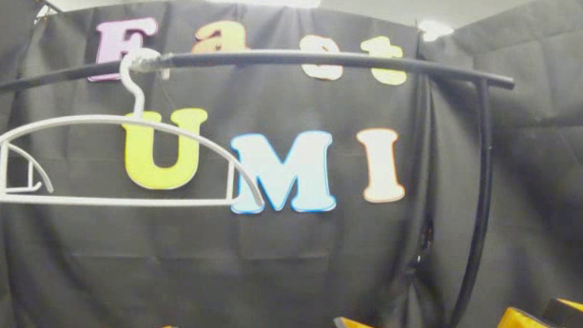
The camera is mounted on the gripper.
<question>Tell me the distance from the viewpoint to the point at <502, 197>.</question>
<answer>about 84.5 centimetres</answer>
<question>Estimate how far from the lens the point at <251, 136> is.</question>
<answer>about 103.5 centimetres</answer>
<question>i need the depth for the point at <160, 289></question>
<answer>about 90.9 centimetres</answer>
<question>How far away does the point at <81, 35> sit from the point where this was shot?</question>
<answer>about 96.1 centimetres</answer>
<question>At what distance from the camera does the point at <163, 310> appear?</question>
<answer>about 89.8 centimetres</answer>
